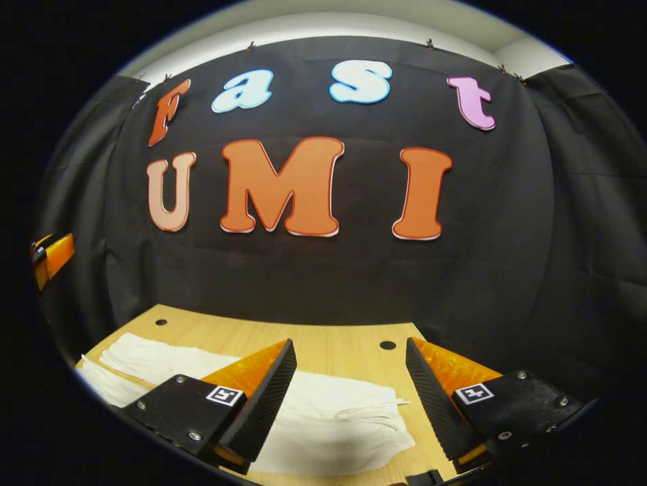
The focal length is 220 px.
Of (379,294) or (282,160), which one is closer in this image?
(282,160)

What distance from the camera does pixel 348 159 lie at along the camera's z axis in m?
0.466

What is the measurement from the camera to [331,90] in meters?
0.416

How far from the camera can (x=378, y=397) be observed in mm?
347

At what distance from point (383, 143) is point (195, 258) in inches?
24.89

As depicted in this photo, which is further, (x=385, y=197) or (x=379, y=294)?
(x=379, y=294)

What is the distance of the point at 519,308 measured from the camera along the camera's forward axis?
20.75 inches

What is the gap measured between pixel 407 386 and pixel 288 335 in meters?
0.397

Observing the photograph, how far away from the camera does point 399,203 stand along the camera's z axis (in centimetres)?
49.4

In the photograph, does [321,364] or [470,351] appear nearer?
[321,364]

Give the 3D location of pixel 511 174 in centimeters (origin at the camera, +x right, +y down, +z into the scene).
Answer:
(58.2, -25.6, 45.1)

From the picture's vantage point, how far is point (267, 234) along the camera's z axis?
52.8 cm

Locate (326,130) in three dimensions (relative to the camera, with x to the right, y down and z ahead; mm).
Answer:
(0, -301, 447)

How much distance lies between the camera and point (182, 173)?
0.490 metres

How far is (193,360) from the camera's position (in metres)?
0.431

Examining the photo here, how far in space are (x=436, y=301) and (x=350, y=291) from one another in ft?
0.933

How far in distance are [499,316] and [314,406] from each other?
70.3 cm

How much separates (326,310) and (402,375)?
0.300 metres

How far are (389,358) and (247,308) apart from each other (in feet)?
1.488

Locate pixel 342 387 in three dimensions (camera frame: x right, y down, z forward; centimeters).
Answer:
(3.1, 37.5, 39.2)

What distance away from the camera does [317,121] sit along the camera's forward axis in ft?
1.448
